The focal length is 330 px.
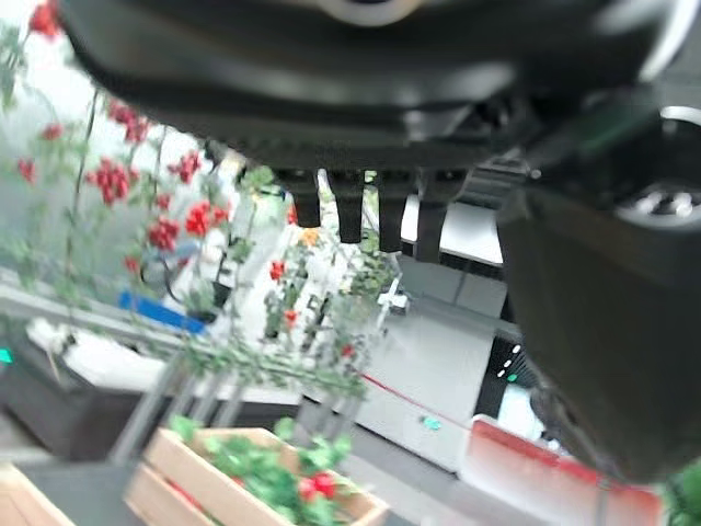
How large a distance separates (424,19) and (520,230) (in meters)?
0.041

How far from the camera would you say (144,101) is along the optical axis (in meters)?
0.053

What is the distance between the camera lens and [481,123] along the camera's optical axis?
0.056m

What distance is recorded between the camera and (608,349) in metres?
0.062

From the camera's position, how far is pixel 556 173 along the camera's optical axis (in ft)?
0.199

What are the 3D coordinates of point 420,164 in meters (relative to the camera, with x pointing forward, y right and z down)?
(0.069, 0.011, -0.022)

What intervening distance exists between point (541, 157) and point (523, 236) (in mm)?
15

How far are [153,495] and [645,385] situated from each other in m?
0.785

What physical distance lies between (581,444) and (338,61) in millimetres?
99

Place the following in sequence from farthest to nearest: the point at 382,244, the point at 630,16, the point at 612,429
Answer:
the point at 382,244 > the point at 612,429 > the point at 630,16

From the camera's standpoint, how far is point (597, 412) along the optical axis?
0.070m

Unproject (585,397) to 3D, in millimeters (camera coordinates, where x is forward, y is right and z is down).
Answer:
(70, 46, 27)

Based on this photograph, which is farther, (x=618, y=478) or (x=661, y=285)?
(x=618, y=478)

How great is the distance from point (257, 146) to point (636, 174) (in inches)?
2.69

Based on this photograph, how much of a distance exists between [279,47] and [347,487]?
0.900 metres

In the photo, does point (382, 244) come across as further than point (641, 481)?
Yes

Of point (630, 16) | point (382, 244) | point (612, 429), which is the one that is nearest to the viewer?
point (630, 16)

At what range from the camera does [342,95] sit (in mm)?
52

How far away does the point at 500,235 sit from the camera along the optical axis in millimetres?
74

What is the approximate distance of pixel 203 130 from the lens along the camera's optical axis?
0.198ft

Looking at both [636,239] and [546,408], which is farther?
[546,408]

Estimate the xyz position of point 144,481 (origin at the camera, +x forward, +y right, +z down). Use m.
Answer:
(0.606, -0.414, 0.389)

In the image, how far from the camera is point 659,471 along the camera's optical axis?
0.232 ft
